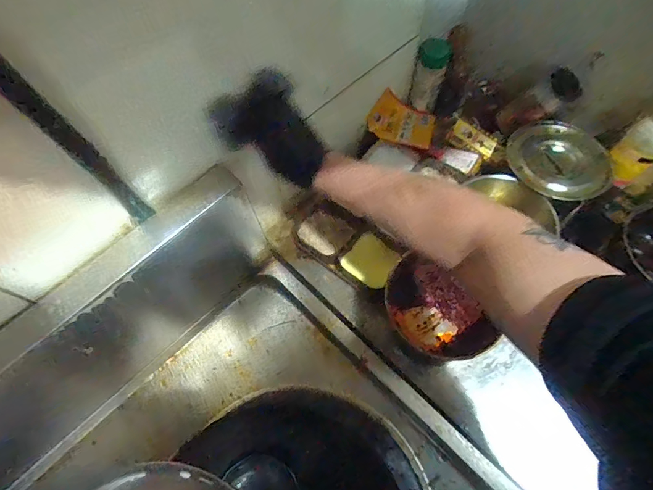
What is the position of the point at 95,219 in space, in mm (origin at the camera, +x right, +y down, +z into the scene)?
(-299, -33, 494)

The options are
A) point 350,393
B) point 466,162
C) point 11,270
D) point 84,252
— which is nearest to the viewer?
point 11,270

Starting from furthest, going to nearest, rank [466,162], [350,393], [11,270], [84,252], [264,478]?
[466,162] > [350,393] > [264,478] > [84,252] > [11,270]

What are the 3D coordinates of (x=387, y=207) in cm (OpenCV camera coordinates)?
(6.8, -4.2, 43.0)

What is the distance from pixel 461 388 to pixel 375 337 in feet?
0.549

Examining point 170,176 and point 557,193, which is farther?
point 557,193

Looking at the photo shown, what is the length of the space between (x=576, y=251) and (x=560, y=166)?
1.660 feet

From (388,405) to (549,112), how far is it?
636 millimetres

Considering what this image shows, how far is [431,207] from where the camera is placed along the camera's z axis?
1.310 feet

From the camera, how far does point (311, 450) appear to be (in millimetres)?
577

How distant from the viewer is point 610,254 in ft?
2.413

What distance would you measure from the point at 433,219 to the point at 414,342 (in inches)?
13.96

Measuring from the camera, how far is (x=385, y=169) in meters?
0.831

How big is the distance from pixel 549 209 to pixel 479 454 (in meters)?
0.429

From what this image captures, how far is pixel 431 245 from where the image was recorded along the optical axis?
1.324 ft

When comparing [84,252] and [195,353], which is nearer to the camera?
[84,252]

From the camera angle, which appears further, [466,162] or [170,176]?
[466,162]

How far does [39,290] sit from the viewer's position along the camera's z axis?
485 mm

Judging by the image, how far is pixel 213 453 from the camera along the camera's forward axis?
1.809ft

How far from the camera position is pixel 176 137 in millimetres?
525

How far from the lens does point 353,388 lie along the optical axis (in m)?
0.684

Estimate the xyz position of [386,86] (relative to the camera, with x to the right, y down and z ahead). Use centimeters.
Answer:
(13.0, -34.3, 82.4)

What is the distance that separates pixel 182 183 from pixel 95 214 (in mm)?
118
